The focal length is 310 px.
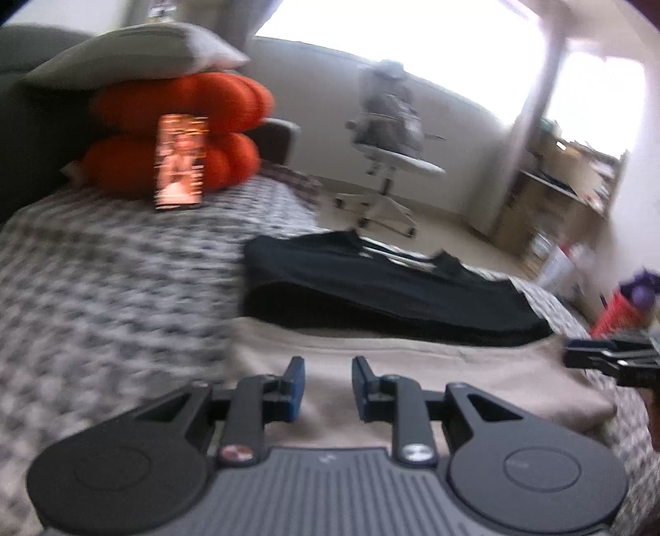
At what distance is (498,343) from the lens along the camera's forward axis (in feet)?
0.975

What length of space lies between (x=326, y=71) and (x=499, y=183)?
1.619m

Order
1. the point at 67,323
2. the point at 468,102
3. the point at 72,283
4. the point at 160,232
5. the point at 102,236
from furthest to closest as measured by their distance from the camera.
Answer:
the point at 468,102
the point at 160,232
the point at 102,236
the point at 72,283
the point at 67,323

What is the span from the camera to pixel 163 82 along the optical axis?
0.367 metres

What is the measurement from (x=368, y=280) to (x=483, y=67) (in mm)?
2724

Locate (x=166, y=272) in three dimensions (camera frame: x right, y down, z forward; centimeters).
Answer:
(-16.7, -1.9, 29.2)

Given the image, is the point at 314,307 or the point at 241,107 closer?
the point at 314,307

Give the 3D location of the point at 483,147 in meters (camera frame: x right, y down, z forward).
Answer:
(1.342, -1.233, 2.192)

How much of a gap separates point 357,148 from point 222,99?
1.408m

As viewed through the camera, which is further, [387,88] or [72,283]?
[387,88]

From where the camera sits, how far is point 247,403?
80mm

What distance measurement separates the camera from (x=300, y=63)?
1.759m

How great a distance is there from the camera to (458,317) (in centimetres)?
29.6

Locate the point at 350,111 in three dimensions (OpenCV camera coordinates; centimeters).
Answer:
(17.5, -132.3, 199.5)

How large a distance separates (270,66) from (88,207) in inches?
79.09

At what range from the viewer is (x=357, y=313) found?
0.252m

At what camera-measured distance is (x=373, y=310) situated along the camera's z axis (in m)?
0.256

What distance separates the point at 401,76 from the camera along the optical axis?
1.697 metres

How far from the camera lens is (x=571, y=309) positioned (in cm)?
158.2

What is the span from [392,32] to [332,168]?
124.1 centimetres

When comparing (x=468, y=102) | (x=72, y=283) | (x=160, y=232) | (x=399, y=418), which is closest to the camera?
(x=399, y=418)

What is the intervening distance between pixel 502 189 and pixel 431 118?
2.667 ft

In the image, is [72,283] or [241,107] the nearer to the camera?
[72,283]
